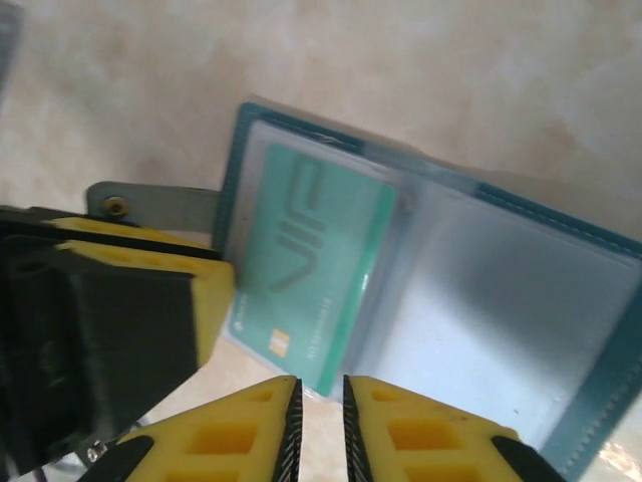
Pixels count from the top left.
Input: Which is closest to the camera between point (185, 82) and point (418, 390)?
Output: Point (418, 390).
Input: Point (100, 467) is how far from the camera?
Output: 5.7 centimeters.
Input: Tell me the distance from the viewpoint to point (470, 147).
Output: 12.4 centimeters.
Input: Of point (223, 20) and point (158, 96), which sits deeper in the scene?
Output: Point (158, 96).
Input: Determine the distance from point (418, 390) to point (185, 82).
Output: 16.3 centimeters.
